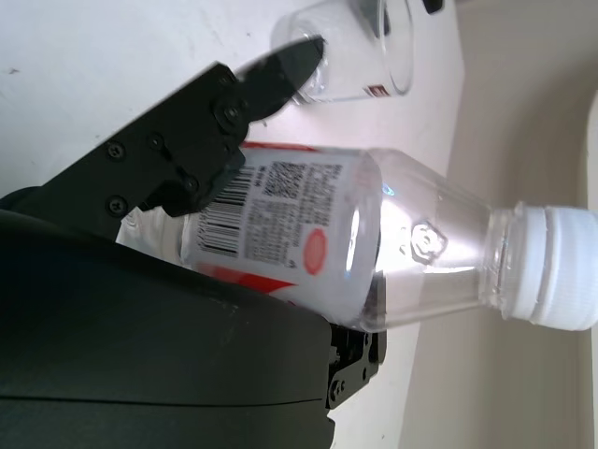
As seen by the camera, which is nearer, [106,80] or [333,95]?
[106,80]

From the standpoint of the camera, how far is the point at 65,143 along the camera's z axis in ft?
0.456

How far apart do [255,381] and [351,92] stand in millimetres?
210

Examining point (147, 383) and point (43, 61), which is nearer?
point (147, 383)

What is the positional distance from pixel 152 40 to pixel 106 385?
0.163 metres

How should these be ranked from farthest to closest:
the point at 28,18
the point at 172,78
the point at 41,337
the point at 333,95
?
the point at 333,95 > the point at 172,78 > the point at 28,18 > the point at 41,337

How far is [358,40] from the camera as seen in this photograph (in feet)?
0.719

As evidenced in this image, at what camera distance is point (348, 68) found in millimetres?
229

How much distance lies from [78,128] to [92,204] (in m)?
0.097

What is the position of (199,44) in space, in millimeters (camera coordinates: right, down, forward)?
(-56, -94, 189)

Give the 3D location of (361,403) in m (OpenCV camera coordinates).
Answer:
(0.064, 0.209, 0.429)

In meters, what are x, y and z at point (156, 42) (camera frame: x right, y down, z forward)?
(-0.069, -0.084, 0.168)

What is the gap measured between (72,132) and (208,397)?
12.5 cm

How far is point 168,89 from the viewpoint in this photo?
17.5 centimetres

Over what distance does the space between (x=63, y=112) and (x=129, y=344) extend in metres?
0.123

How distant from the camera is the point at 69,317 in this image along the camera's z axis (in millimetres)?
47

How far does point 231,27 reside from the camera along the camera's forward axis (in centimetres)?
20.8

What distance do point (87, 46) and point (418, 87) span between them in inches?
18.18

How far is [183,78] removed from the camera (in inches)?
7.16

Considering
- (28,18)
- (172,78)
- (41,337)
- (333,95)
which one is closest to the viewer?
(41,337)

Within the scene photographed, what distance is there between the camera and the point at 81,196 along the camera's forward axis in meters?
0.066

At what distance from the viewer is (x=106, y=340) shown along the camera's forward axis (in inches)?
2.00
